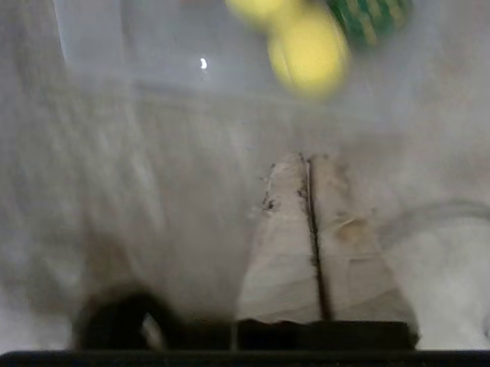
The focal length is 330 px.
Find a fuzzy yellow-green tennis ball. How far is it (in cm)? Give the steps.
Position in the image: (309, 52)
Edge pixels: (279, 80), (342, 33)
Apparent size = sqrt((342 - 279)^2 + (80 - 33)^2) = 79 px
True size ≈ 6.2 cm
Depth = focal length * true size / apparent size = 330 * 6.2 / 79 = 25.9 cm
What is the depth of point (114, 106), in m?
0.350
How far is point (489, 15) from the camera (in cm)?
28.4
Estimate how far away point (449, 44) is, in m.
0.298
